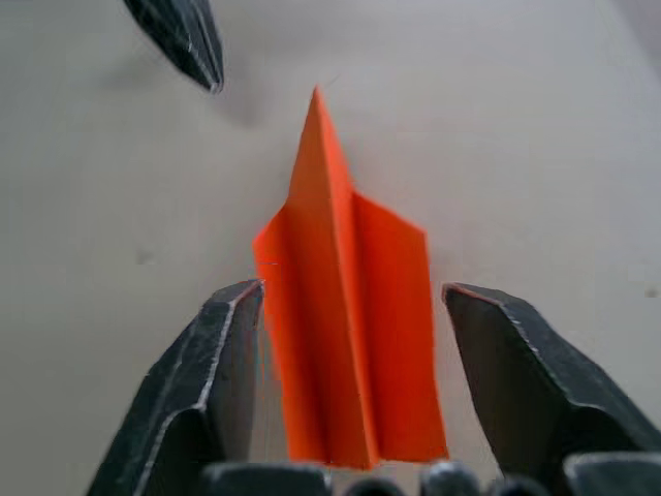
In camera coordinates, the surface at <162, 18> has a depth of 18.2 cm.
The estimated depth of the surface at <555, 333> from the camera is 7.1 cm.
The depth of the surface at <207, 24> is 19.1 cm.
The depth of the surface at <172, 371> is 6.5 cm.
